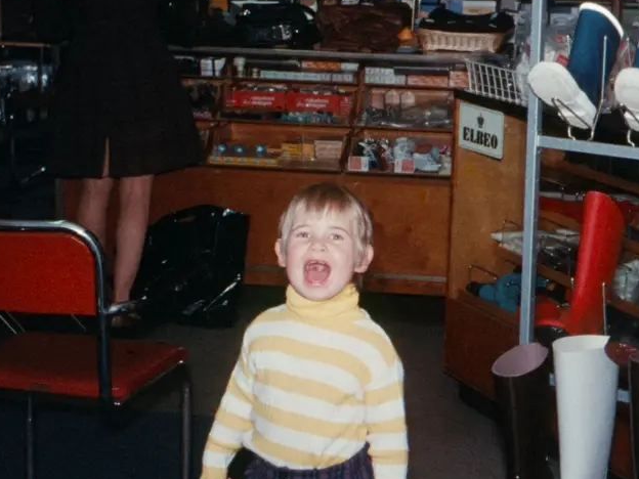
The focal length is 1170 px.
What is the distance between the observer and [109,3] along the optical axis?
3.92 m

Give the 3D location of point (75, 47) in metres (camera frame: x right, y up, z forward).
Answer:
(-0.82, 0.65, 4.00)

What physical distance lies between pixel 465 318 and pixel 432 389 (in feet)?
1.13

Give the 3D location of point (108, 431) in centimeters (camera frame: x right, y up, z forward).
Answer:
(-62, -56, 349)

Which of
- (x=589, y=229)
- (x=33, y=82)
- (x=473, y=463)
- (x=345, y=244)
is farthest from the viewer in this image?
(x=33, y=82)

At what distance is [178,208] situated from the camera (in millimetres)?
4746

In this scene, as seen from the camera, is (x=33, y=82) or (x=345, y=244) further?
(x=33, y=82)

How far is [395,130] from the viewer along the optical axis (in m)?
4.64

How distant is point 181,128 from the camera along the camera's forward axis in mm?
4145

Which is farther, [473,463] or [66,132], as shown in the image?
[66,132]

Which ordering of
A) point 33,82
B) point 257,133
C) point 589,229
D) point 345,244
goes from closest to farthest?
point 345,244 → point 589,229 → point 257,133 → point 33,82

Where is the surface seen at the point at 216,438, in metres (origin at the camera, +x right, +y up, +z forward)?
(-0.17, -0.34, 2.00)

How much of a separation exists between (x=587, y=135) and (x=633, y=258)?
505mm

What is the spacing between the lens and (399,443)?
6.24ft

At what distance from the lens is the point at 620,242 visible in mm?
2435

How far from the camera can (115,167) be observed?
4061 millimetres

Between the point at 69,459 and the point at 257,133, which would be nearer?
the point at 69,459

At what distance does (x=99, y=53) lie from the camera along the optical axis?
13.0 feet

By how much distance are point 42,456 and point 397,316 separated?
1.76m

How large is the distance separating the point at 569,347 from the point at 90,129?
7.55ft

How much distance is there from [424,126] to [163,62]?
1106mm

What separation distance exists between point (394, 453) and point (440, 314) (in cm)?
282

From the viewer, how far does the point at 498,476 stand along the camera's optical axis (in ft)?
10.3
